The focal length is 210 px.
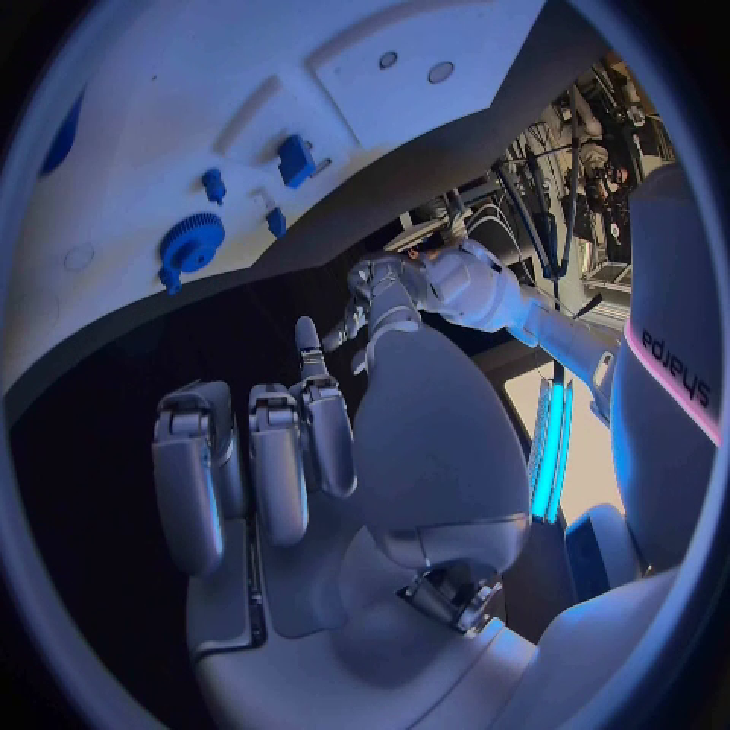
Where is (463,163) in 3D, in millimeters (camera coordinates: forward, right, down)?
(312, 212, -331)

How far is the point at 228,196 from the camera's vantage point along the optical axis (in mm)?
126

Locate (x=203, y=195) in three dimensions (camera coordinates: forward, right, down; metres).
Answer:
(0.103, -0.115, -0.099)

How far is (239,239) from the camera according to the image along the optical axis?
0.201m

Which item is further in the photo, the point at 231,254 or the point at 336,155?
the point at 231,254

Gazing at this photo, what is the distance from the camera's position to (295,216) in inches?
9.42

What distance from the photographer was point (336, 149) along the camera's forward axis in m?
0.142

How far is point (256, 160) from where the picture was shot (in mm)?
103

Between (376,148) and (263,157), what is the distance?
124mm

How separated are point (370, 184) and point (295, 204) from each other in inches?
5.04

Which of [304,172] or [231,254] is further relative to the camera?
[231,254]

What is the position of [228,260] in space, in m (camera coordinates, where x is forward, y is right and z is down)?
(0.230, -0.177, -0.112)

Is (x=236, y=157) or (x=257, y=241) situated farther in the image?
(x=257, y=241)

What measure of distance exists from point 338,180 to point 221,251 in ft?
0.503

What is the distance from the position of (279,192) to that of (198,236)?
0.086 meters

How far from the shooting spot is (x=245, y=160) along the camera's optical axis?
9.6cm

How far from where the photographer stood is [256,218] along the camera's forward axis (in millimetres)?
184

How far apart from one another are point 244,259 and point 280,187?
136 mm

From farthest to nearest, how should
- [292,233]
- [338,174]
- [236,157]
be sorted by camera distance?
[292,233]
[338,174]
[236,157]

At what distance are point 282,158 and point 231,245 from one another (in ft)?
0.440

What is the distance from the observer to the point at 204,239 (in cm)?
12.9

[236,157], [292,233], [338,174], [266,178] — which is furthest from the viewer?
[292,233]

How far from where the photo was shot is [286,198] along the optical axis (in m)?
0.184
